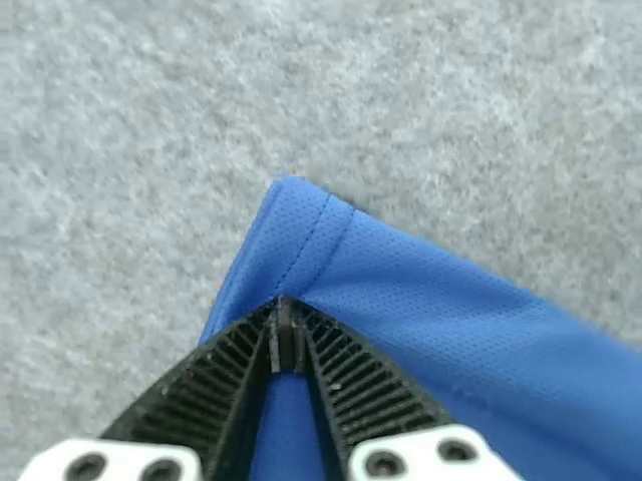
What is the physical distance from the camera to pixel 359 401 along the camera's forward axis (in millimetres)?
87

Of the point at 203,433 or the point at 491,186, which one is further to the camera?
the point at 491,186

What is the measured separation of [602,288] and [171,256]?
0.118 meters

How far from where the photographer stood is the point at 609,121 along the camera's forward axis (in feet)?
0.413

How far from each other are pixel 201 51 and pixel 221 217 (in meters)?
0.046

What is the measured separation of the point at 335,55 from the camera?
127mm

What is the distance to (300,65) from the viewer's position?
127 mm

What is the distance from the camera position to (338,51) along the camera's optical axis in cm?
12.7

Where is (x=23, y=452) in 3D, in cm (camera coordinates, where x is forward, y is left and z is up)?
(12.6, 7.9, -6.0)

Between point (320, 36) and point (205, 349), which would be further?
point (320, 36)

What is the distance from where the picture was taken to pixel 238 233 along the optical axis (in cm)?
12.6

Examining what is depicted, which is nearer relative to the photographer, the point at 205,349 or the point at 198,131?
the point at 205,349

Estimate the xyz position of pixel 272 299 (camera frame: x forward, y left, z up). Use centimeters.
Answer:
(12.2, 1.0, -1.7)

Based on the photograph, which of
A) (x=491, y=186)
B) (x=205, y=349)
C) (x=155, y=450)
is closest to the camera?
(x=155, y=450)

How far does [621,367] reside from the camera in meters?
0.118

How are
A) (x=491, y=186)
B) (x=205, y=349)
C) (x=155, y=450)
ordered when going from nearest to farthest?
(x=155, y=450)
(x=205, y=349)
(x=491, y=186)

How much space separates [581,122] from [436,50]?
0.044 meters

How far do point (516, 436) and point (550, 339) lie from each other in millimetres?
27

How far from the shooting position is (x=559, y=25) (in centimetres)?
12.7

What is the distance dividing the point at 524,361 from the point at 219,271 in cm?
8.3

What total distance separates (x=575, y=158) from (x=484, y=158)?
25mm

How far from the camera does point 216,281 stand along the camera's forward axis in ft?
0.414

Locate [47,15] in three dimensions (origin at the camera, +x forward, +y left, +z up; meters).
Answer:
(0.128, 0.074, 0.062)
